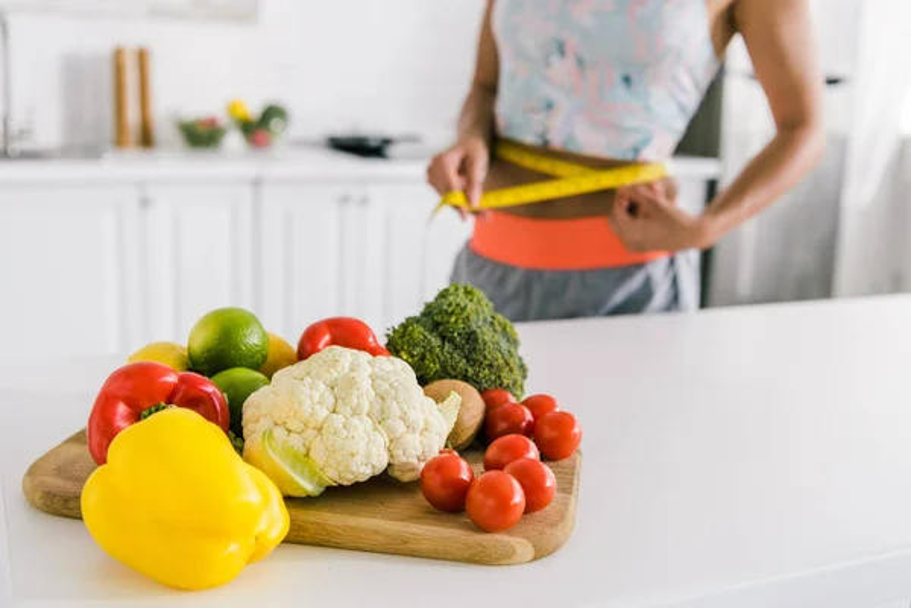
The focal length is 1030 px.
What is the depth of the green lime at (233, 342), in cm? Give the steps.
Edge pixels: (187, 342), (269, 342)
Real size ≈ 8.3 cm
Size in the image = 269 - 187 = 82 px
Distance from the camera = focal length * real size / size in the image = 1030 * 8.3 / 82 = 104.3 cm
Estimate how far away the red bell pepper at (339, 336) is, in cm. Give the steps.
Edge pixels: (296, 355), (387, 349)
Real size ≈ 9.7 cm
Size in the image = sqrt((387 - 296)^2 + (355 - 349)^2) = 91 px
Distance from the camera = focal length * real size / size in the image = 1030 * 9.7 / 91 = 109.8 cm
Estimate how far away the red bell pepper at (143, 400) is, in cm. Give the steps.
Edge pixels: (86, 436), (226, 400)
Real size ≈ 12.6 cm
Size in the image = sqrt((226 - 86)^2 + (436 - 400)^2) = 145 px
Distance from the camera = focal length * real size / size in the image = 1030 * 12.6 / 145 = 89.5 cm
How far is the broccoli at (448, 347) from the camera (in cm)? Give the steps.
Edge pixels: (385, 343), (520, 343)
Real size ≈ 14.4 cm
Size in the image = 520 - 385 = 135 px
Distance from the camera = focal length * real size / size in the image = 1030 * 14.4 / 135 = 109.9 cm
